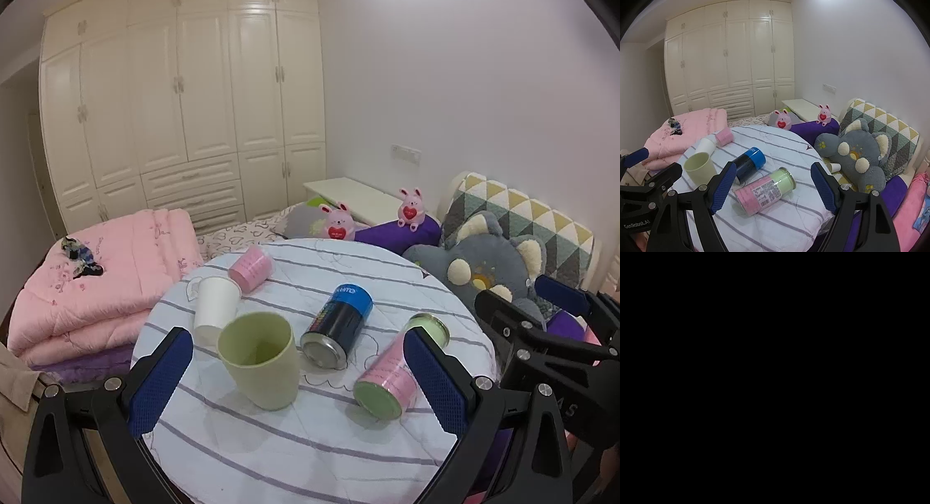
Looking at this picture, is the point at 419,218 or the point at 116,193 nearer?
the point at 419,218

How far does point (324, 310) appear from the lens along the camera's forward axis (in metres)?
0.329

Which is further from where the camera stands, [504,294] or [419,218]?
[419,218]

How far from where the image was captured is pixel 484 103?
0.812 metres

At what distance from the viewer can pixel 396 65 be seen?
3.822 feet

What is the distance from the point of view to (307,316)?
0.395 metres

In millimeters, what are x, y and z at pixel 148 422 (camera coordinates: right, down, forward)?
(-53, 57, 59)

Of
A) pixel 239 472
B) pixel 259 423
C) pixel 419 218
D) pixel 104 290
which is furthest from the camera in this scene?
pixel 419 218

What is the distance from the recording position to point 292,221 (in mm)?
1453

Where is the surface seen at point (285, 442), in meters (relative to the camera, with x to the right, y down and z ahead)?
(-0.024, 0.205, 0.217)

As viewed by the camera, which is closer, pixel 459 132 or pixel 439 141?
pixel 459 132

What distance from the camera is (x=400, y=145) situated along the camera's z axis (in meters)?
1.394

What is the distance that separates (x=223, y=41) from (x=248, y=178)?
3.846 feet

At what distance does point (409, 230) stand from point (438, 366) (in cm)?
93.7

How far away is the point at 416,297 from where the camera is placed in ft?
1.382

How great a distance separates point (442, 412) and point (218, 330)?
0.309 metres

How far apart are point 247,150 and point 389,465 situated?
2.053 m

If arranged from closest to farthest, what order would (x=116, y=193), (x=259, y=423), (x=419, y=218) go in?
(x=259, y=423)
(x=419, y=218)
(x=116, y=193)

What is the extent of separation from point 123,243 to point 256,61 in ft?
5.303

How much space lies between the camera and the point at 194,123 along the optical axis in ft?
5.167

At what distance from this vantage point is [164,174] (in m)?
1.637

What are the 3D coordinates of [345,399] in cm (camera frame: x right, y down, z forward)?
(4.4, 17.5, 26.6)

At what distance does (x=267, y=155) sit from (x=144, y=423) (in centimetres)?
211.1
